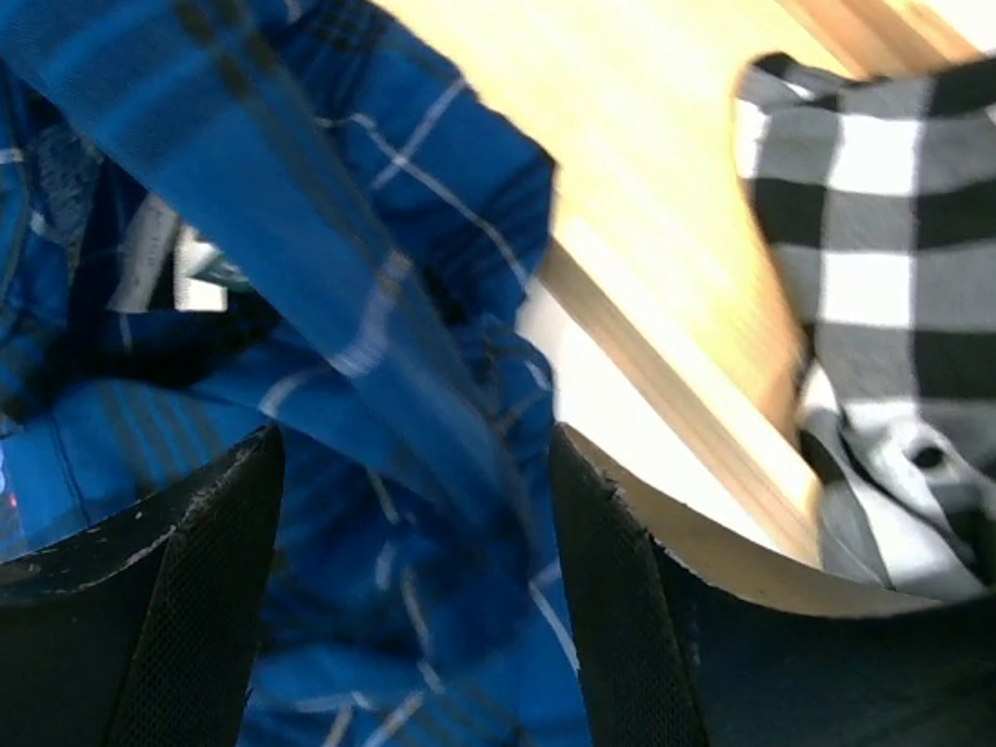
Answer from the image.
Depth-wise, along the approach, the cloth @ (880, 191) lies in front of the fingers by 208 mm.
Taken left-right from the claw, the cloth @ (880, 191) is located 233 mm to the right.
